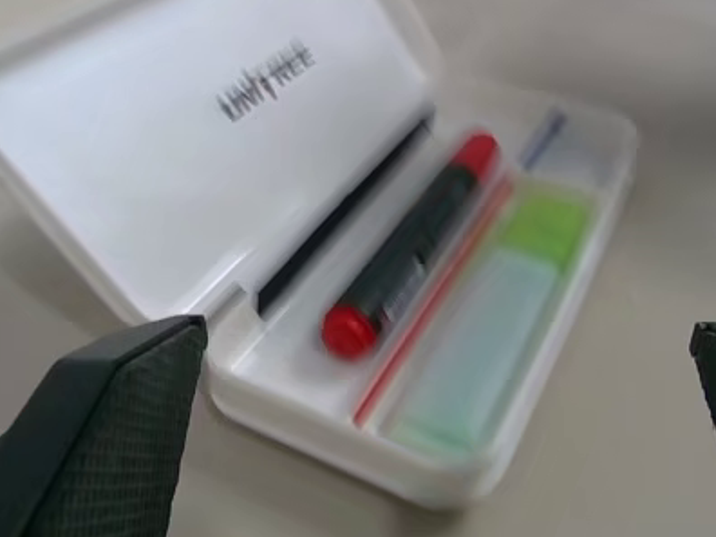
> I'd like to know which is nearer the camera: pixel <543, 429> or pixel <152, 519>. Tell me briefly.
Pixel <152, 519> is closest.
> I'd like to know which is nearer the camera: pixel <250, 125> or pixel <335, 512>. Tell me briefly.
Pixel <335, 512> is closest.
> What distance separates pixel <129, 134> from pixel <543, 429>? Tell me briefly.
Looks like 13.0 centimetres.
